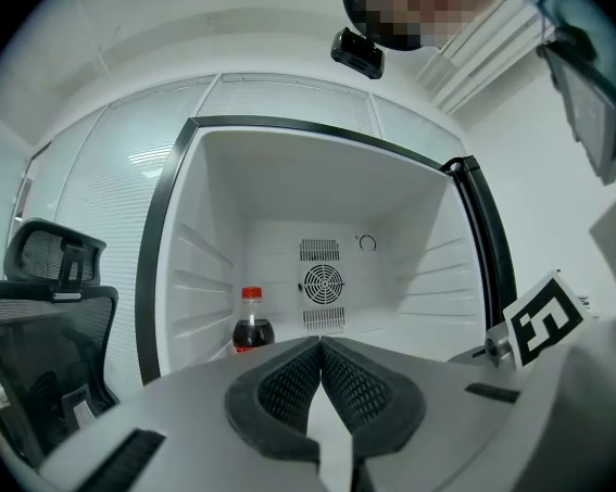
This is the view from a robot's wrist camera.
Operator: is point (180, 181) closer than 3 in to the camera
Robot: no
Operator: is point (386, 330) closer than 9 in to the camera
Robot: no
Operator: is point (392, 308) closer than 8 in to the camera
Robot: no
